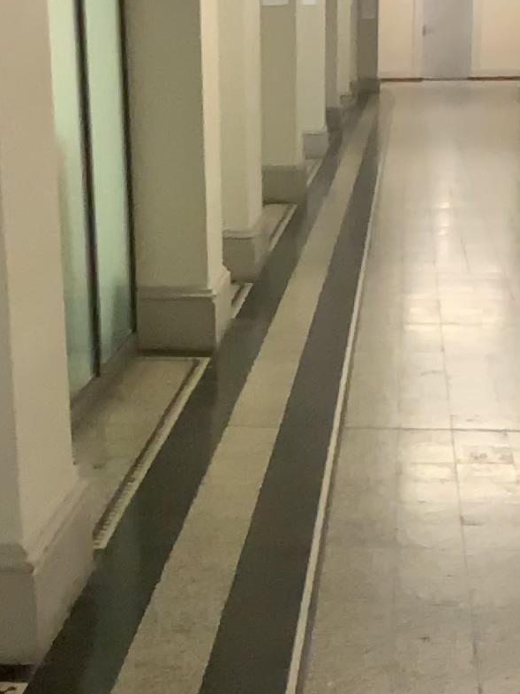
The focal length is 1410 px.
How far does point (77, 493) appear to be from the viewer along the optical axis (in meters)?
4.48

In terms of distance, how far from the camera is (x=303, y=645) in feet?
11.2

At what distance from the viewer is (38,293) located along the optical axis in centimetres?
334

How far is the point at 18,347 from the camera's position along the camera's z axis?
3.26 m

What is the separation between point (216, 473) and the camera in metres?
4.74
